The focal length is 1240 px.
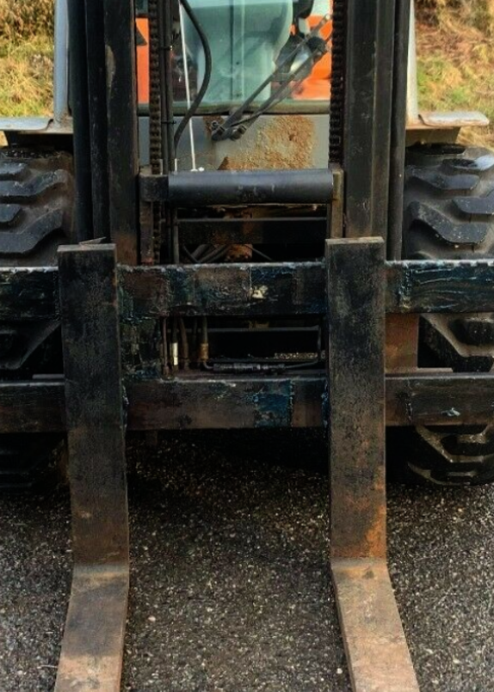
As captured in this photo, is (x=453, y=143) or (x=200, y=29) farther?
(x=453, y=143)

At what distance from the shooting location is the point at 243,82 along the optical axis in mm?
3736

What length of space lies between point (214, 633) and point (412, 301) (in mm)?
1013

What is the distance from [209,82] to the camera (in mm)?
3581

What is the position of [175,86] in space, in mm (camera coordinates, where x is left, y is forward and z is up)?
(213, 3608, 771)

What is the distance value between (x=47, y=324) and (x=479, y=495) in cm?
156

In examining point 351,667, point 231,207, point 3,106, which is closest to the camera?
point 351,667

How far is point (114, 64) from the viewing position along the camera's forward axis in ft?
10.1

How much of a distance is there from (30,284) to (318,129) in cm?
112

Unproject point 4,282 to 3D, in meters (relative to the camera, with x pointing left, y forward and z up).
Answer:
(0.64, 3.26, 0.17)

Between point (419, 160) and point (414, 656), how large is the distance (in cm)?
159

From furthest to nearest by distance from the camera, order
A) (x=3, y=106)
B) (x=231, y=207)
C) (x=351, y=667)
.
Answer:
(x=3, y=106) → (x=231, y=207) → (x=351, y=667)

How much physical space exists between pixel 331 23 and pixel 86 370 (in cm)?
125

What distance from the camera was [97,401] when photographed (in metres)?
3.16

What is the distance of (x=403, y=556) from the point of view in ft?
12.2

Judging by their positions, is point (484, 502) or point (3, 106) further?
point (3, 106)

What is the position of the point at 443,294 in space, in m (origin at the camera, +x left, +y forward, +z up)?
(-0.51, 3.22, 0.14)

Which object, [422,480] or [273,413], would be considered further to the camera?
[422,480]

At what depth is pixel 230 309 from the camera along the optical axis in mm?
3202

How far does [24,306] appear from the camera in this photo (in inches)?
129

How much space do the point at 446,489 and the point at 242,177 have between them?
1.43 m

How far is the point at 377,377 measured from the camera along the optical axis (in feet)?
10.5

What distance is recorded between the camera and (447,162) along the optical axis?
3929 mm
